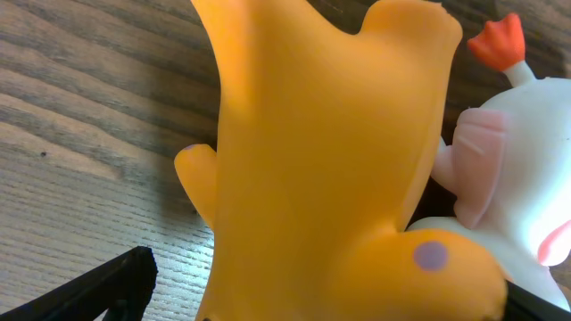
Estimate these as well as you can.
Q1. distance camera the orange rubber toy
[a] 13 centimetres
[b] 7 centimetres
A1. [b]

Q2. What would it take, sideways and vertically, for the arm to point at the orange rubber toy?
[a] 1 centimetre to the right, then 3 centimetres up
[b] 1 centimetre to the right, then 3 centimetres down
A2. [a]

